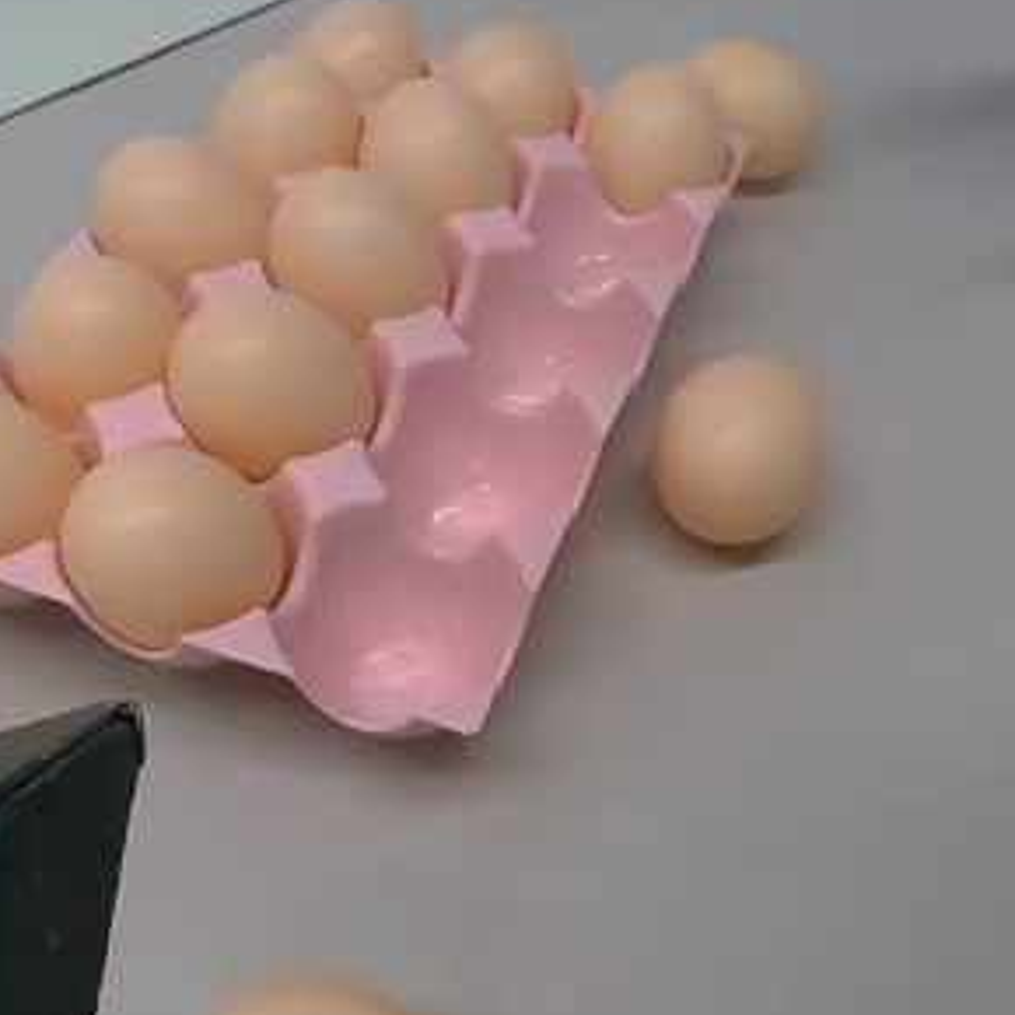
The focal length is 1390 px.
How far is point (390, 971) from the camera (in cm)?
23.0
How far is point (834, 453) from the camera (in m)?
0.325
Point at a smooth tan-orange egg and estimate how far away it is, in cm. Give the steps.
Position in the image: (176, 204)
Endpoints: (103, 166), (257, 255)
Span in pixels = sqrt((257 - 103)**2 + (255 - 166)**2) = 178 px
Real span ~ 4.0 cm
Depth = focal length * real span / span in pixels = 1390 * 4.0 / 178 = 31.2 cm
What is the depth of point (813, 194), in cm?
40.0
